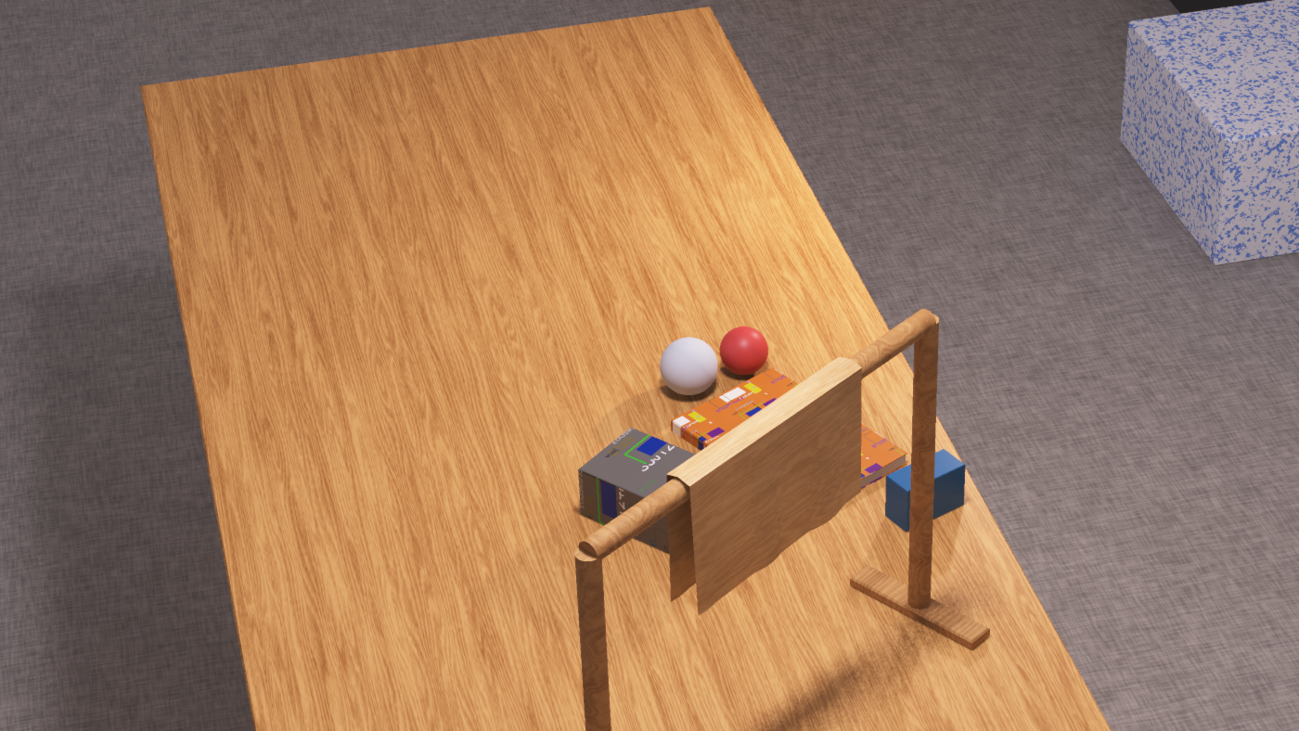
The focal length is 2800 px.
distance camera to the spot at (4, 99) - 5.37 meters
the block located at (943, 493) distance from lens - 3.01 meters
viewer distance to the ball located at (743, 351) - 3.22 meters
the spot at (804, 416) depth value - 2.57 meters
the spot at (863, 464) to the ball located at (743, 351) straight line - 0.23 meters
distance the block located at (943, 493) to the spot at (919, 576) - 0.18 meters
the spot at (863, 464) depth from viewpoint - 3.09 meters
